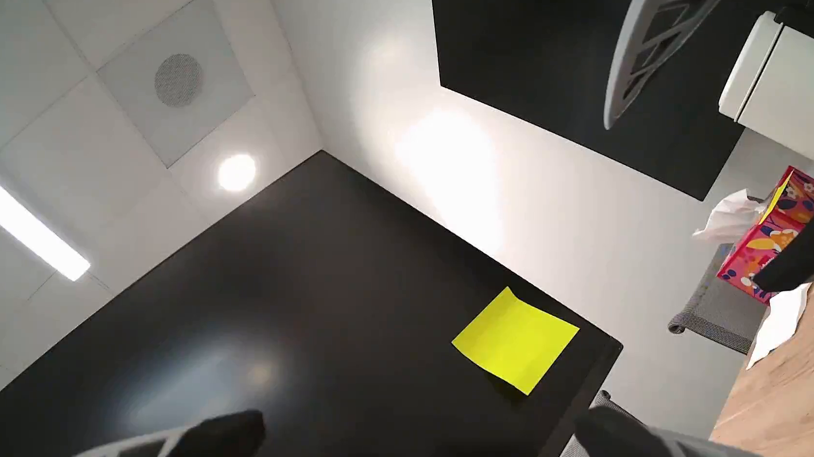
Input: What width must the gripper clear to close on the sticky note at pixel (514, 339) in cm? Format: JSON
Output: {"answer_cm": 7.2}
